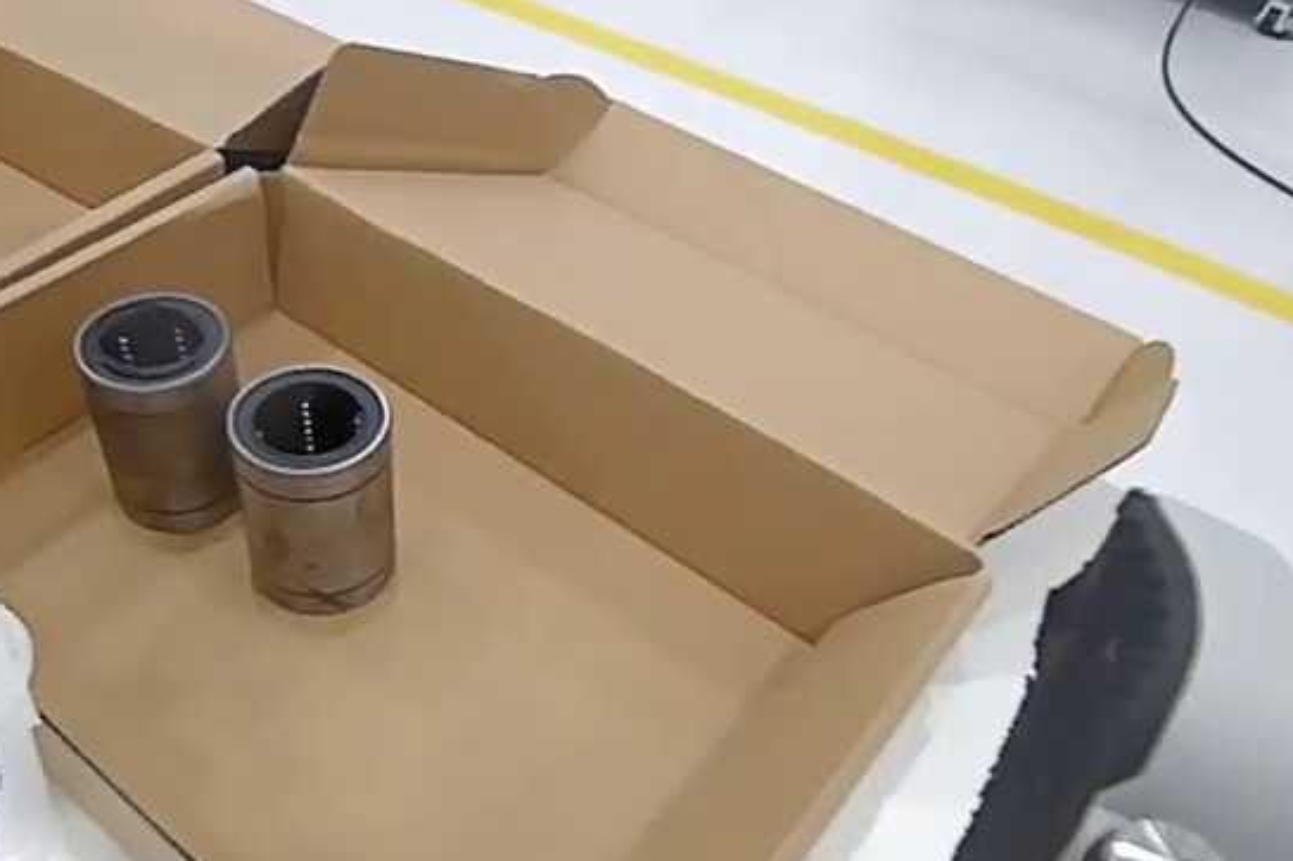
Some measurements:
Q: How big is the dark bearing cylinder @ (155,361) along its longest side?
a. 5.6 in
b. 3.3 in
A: b. 3.3 in
